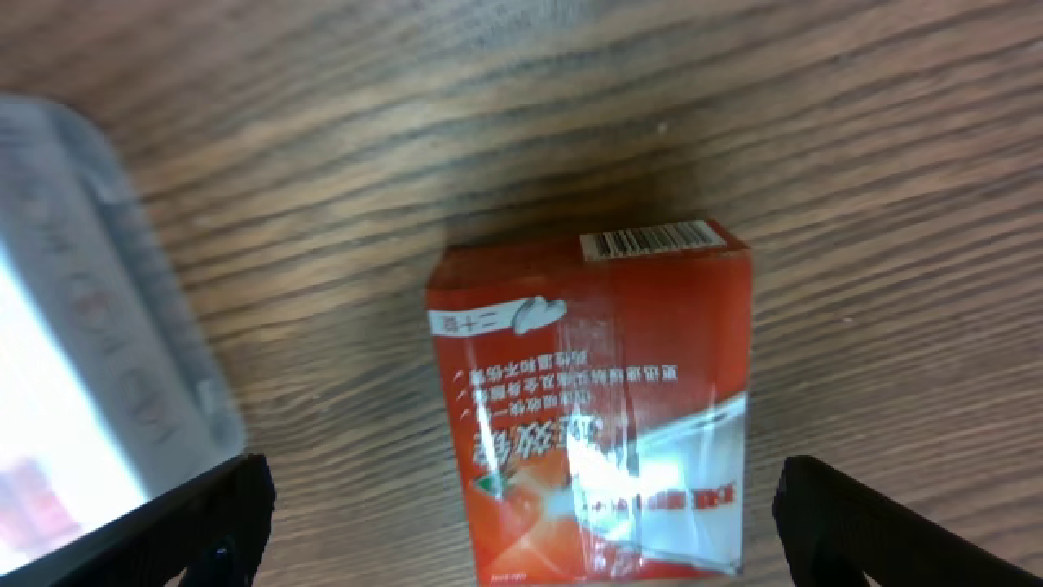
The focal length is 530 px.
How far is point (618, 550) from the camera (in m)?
0.13
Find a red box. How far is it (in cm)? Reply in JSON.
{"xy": [592, 323], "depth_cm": 11.5}
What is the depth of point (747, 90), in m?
0.13
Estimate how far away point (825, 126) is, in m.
0.13
